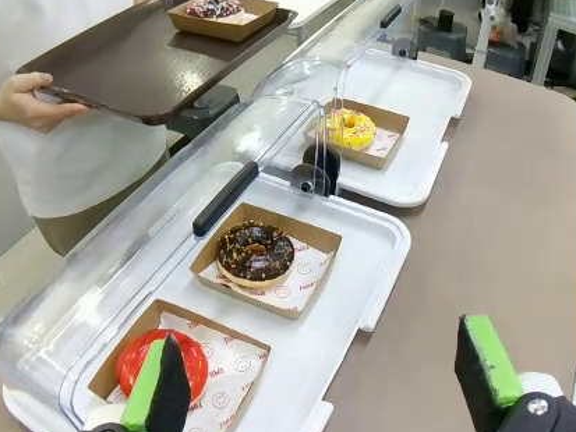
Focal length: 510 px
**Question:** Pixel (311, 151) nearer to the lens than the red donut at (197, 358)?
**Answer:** No.

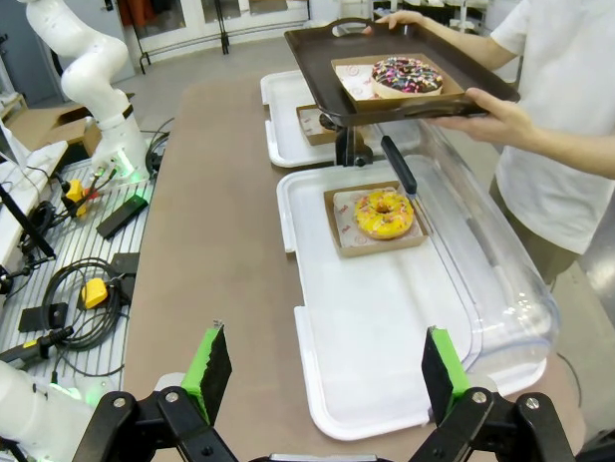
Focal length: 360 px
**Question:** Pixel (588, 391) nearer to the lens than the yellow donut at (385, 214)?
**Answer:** No.

